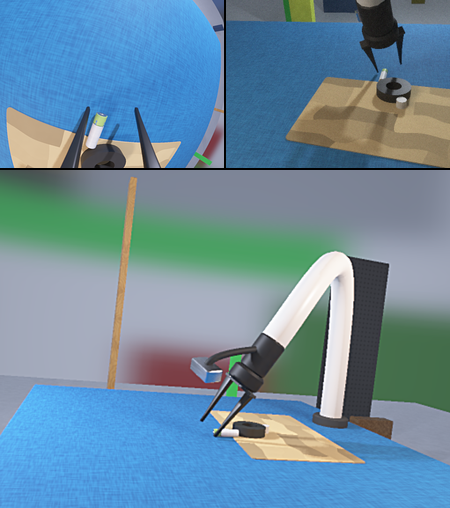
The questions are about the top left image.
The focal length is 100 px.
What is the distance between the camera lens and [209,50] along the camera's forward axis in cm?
21.4

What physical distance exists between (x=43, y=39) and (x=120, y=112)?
0.141 metres

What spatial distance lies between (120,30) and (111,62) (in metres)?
0.047

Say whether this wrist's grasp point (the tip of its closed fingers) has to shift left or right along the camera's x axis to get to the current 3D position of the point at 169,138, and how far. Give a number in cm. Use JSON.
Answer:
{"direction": "right", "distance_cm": 12.9}

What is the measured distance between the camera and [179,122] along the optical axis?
7.32 inches

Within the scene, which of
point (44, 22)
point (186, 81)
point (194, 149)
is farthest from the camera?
point (194, 149)

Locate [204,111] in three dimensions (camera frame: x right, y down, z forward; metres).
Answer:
(0.305, 0.089, 0.233)

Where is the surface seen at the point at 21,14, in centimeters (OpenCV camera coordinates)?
(-12.9, -9.8, 8.0)

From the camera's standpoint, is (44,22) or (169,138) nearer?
(44,22)

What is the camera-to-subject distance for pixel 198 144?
0.886ft

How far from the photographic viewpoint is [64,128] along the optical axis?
0.385ft

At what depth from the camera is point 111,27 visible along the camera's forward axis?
121mm

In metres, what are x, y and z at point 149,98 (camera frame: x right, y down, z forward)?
(0.058, 0.022, 0.150)

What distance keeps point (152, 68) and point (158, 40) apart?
49 mm

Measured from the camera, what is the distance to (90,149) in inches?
4.84

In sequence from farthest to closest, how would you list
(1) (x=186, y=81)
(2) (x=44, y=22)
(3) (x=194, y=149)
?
(3) (x=194, y=149) > (1) (x=186, y=81) > (2) (x=44, y=22)

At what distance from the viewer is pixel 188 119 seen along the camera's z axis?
0.655 ft

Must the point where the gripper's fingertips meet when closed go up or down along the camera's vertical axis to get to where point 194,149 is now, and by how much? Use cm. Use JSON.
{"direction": "down", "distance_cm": 24.8}

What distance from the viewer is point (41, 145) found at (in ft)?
0.351

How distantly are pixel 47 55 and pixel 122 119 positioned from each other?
0.132 metres

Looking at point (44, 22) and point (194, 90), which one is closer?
point (44, 22)

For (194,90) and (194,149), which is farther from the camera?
(194,149)

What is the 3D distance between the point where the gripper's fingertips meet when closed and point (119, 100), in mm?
20

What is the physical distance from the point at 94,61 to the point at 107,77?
26 mm

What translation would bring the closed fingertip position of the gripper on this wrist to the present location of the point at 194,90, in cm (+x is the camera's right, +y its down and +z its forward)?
(19.7, -1.4, 7.2)

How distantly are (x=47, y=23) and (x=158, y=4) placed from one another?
189 millimetres

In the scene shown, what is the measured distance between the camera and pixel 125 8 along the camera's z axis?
12.3cm
